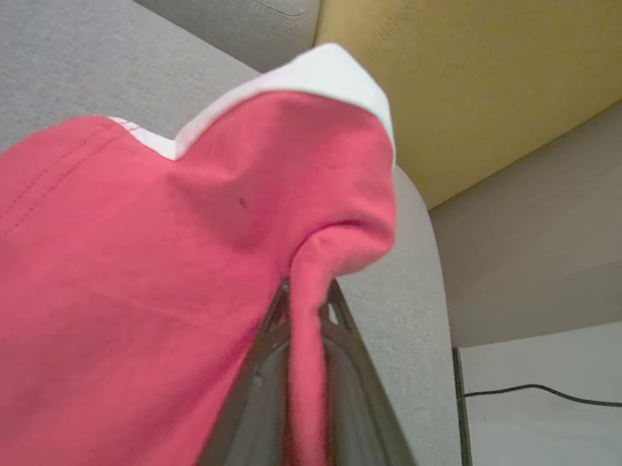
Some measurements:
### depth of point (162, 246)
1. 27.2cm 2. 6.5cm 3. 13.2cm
3. 13.2cm

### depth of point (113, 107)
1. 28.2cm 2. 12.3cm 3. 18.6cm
3. 18.6cm

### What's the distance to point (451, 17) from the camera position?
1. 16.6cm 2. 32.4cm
2. 32.4cm

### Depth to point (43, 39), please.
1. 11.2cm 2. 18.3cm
2. 18.3cm

